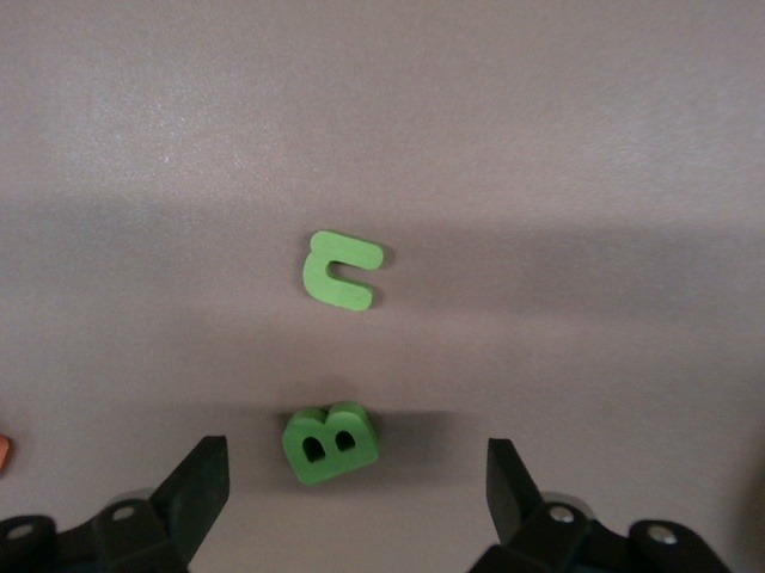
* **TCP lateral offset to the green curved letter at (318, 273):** 12 mm left
